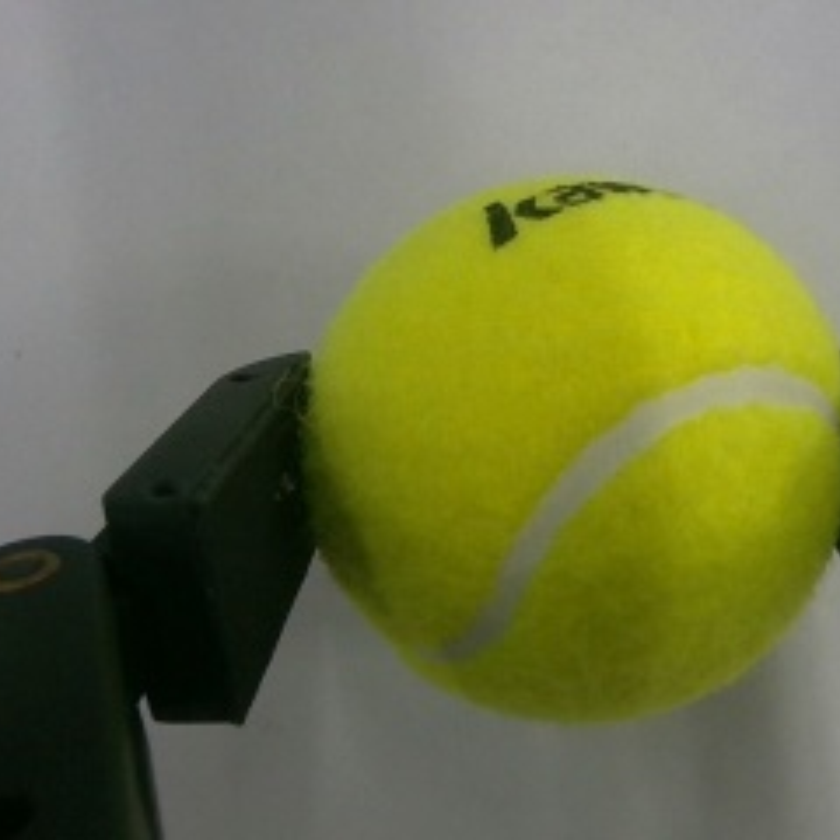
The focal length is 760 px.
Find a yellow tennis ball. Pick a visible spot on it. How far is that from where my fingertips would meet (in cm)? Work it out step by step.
Where the fingertips would meet: pixel (577, 463), depth: about 11.2 cm
Yellow tennis ball: pixel (575, 411), depth: about 6.1 cm
Forward = object depth - fingertip depth = 6.1 - 11.2 = -5.1 cm
Right of the fingertips: about -0.4 cm
Down from the fingertips: about -0.7 cm
Straight-line distance = sqrt(forward^2 + right^2 + down^2) = sqrt((-5.1)^2 + (-0.4)^2 + (-0.7)^2) = 5.2 cm
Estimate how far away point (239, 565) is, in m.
0.069
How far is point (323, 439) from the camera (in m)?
0.075
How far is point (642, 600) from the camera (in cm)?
6.3
